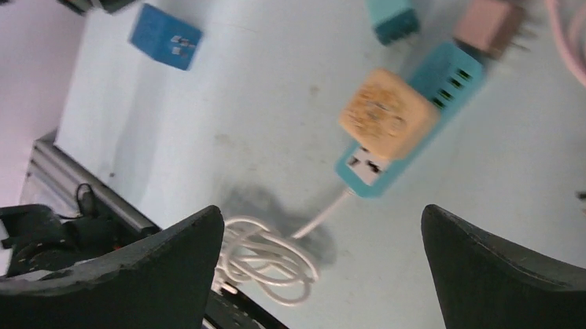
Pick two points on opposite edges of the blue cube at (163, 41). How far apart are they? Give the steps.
Real size ≈ 5.9 cm
Edges: (154, 59), (175, 18)
Apparent size = sqrt((175 - 154)^2 + (59 - 18)^2) = 46 px
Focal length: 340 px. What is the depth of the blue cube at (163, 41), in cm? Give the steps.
Distance from the camera = focal length * real size / apparent size = 340 * 5.9 / 46 = 43.6 cm
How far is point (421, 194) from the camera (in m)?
0.331
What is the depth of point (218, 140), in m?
0.454
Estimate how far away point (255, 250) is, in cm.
39.5
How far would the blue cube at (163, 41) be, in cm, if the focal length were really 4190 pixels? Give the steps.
Distance from the camera = focal length * real size / apparent size = 4190 * 5.9 / 46 = 537.4 cm
